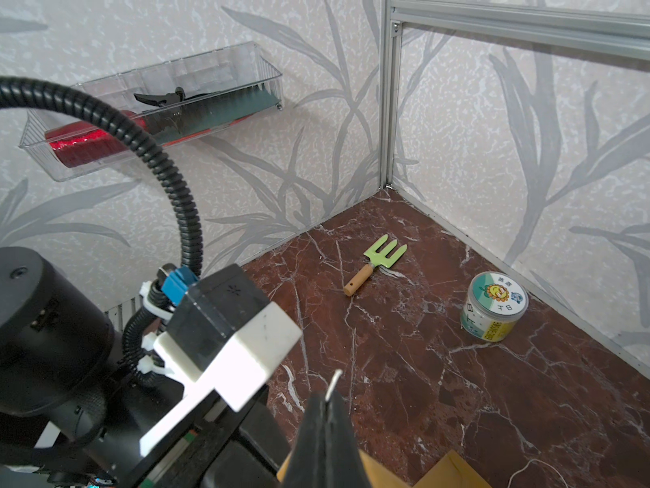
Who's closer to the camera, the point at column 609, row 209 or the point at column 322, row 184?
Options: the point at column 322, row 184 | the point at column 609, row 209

the point at column 609, row 209

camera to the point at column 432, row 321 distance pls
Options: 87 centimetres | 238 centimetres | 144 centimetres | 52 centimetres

52 centimetres

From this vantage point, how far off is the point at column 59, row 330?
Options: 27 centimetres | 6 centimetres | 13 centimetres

13 centimetres

